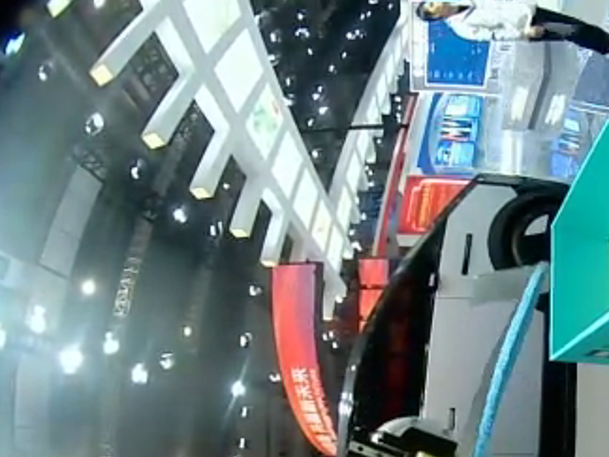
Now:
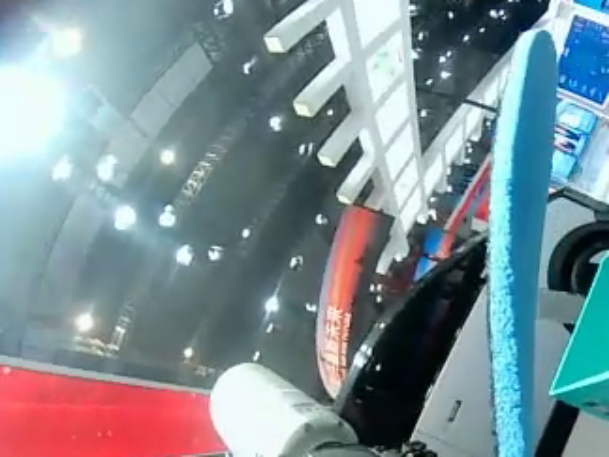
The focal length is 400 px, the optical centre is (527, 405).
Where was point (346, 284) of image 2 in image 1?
[300, 342]
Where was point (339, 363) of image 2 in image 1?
[321, 420]
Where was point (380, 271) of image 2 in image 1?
[327, 318]
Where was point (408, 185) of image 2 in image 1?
[324, 227]
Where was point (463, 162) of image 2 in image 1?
[368, 187]
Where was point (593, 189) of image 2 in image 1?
[500, 166]
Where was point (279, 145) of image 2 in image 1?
[189, 235]
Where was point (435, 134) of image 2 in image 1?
[332, 170]
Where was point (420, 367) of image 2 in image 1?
[400, 394]
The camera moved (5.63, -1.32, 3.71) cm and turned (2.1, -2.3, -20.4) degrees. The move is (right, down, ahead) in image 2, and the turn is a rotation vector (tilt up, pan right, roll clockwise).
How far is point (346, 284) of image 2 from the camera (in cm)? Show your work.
Match in image 1: (300, 342)
Lens distortion: too large to triangulate
Depth: about 599.5 cm
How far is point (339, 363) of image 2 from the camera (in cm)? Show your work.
Match in image 1: (321, 420)
Lens distortion: too large to triangulate
Depth: about 597.6 cm
